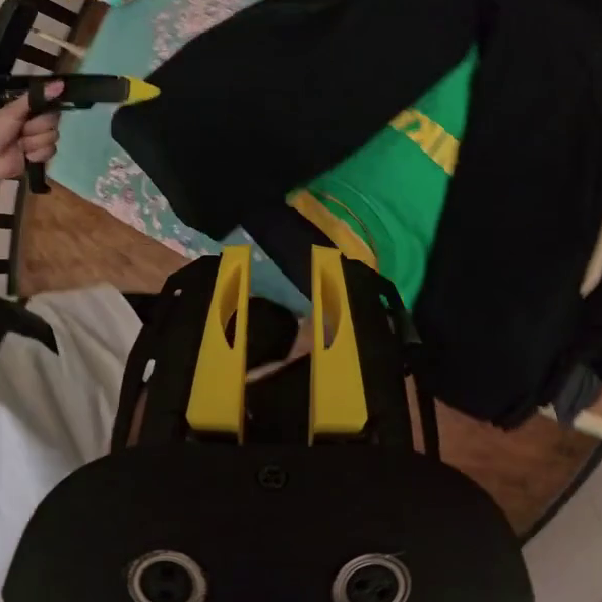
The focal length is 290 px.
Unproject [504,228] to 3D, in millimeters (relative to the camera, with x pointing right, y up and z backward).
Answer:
(283, 87, -331)

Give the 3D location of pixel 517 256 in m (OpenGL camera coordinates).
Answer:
(0.301, 0.048, -0.332)

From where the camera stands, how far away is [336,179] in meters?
0.384

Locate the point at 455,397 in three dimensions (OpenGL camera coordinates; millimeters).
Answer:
(261, -168, -442)

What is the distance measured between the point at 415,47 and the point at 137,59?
774mm

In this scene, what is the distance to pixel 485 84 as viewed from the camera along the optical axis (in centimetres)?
28.9

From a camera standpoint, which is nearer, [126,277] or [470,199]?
[470,199]

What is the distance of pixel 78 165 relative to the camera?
66.0 centimetres

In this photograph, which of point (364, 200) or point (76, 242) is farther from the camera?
point (76, 242)

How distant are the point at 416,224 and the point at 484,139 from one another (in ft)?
0.526

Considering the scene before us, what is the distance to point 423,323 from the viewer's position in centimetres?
40.4

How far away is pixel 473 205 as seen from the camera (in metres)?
0.342

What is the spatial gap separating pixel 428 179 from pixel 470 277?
0.147 meters

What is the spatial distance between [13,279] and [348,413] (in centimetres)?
384.2

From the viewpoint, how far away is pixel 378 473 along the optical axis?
52mm

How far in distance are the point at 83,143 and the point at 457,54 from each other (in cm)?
101.3

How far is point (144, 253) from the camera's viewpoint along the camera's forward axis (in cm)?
141.7

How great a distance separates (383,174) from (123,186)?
0.617 m

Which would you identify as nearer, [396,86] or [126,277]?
[396,86]

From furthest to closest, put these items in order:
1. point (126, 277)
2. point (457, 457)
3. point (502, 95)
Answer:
point (126, 277), point (457, 457), point (502, 95)

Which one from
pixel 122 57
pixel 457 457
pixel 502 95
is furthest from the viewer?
pixel 457 457

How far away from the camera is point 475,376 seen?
1.331ft

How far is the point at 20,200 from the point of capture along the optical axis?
1890mm
